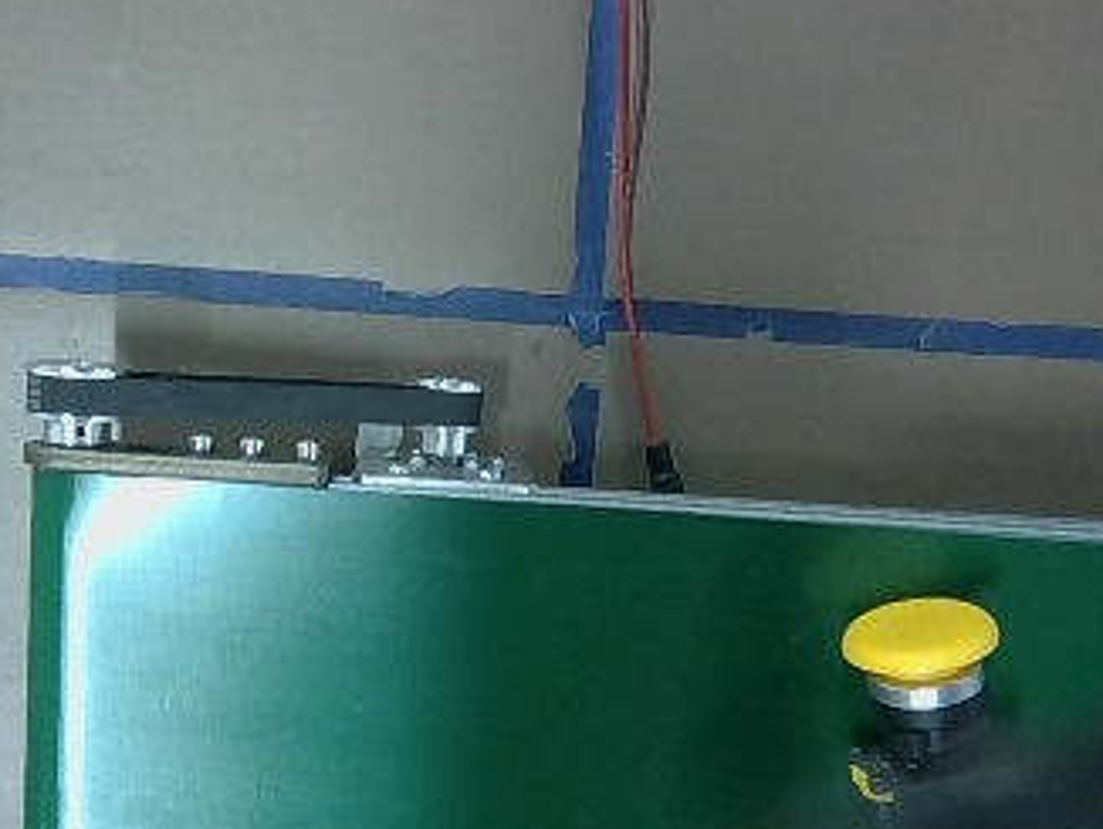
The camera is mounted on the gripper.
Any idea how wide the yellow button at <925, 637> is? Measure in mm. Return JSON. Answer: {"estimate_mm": 23}
